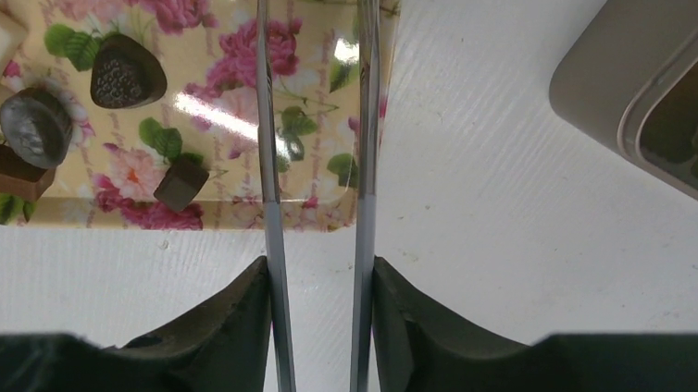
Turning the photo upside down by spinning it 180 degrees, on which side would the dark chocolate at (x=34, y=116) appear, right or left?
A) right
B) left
A
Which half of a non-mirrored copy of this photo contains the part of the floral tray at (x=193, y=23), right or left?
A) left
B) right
A
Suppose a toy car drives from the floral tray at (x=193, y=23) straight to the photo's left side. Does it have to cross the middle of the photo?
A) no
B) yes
A
